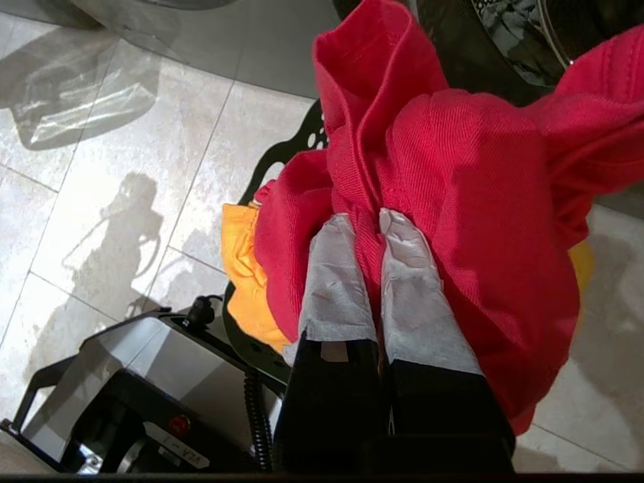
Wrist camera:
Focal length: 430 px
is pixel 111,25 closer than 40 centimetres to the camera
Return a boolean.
False
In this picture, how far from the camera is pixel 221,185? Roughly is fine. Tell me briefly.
Roughly 91 centimetres.
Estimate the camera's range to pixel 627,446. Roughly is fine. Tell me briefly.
It's 67 centimetres away.
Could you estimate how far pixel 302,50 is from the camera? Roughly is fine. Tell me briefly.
The camera is 64 centimetres from pixel 302,50.
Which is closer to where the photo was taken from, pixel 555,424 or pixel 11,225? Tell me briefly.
That would be pixel 555,424.
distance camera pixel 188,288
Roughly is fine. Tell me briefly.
Looks like 91 centimetres.
